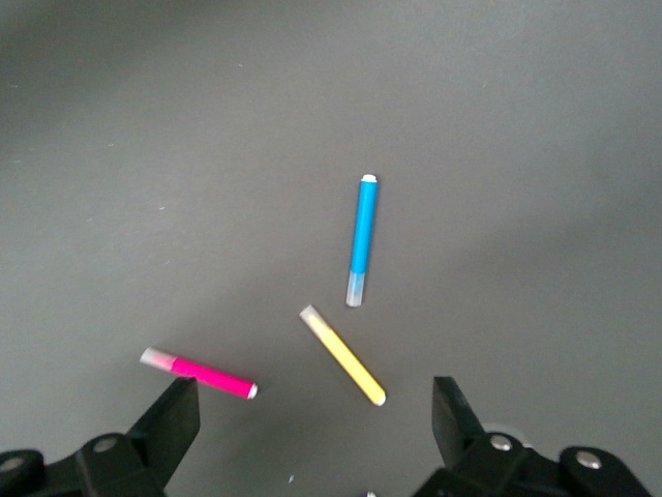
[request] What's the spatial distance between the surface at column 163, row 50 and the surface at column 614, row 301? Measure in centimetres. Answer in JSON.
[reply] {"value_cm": 51.5}
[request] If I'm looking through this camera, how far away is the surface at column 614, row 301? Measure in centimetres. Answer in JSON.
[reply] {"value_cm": 40.1}
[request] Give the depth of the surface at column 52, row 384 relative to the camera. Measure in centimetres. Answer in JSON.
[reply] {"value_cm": 46.1}
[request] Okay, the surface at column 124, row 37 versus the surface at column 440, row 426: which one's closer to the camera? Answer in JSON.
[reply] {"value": "surface at column 440, row 426"}
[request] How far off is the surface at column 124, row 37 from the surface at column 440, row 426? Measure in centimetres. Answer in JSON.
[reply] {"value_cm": 44.0}
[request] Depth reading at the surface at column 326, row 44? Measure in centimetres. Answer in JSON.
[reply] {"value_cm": 37.7}
